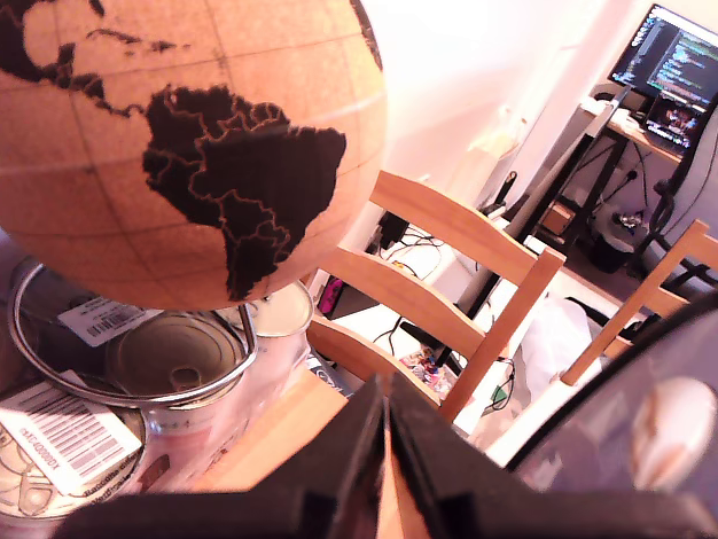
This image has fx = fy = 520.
i need the depth for the spot at pixel x=314, y=458
Reply in plain English. That's 3.5 inches.
Let me know the depth of the spot at pixel x=92, y=528. Reply in plain English. The spot at pixel x=92, y=528 sits about 2.2 inches away.
How far is the spot at pixel x=268, y=462 from me, looking through this camera? Reply in plain English. The camera is 20.2 inches from the spot at pixel x=268, y=462.
Let me know whether the spot at pixel x=341, y=430 is farther from the camera than 3 inches. Yes.
